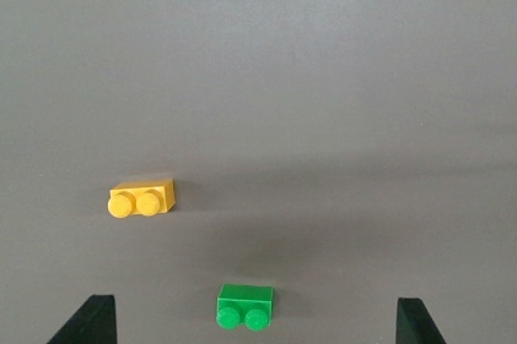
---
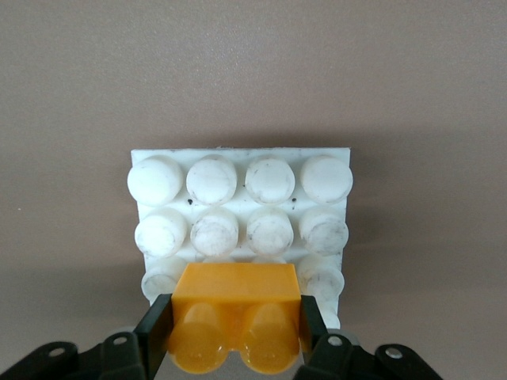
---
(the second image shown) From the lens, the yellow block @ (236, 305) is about 0.139 m away.
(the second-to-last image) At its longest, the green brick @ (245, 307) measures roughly 0.066 m.
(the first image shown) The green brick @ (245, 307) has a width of 0.045 m.
